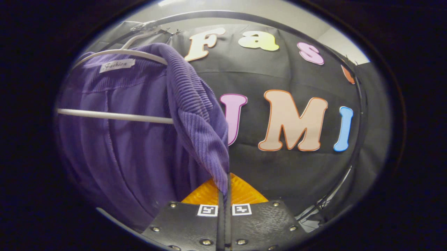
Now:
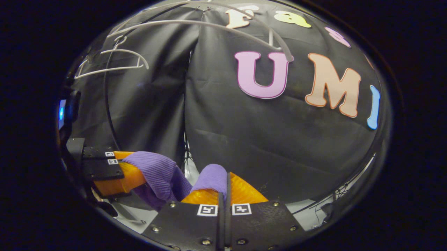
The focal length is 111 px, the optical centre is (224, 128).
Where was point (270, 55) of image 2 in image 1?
[222, 97]
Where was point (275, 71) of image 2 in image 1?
[227, 118]
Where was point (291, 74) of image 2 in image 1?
[243, 119]
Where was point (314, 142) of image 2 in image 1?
[274, 183]
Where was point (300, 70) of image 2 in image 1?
[254, 114]
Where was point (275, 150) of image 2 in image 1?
hidden
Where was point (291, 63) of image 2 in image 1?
[244, 106]
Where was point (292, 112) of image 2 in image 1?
[246, 159]
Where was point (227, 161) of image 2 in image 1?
hidden
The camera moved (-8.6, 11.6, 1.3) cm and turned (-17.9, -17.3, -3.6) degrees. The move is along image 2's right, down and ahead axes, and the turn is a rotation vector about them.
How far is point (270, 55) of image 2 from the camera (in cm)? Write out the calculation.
Match in image 1: (222, 97)
Lens distortion: too large to triangulate
Depth by eye ≈ 42.3 cm
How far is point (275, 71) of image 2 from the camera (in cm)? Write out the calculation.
Match in image 1: (227, 118)
Lens distortion: too large to triangulate
Depth by eye ≈ 45.5 cm
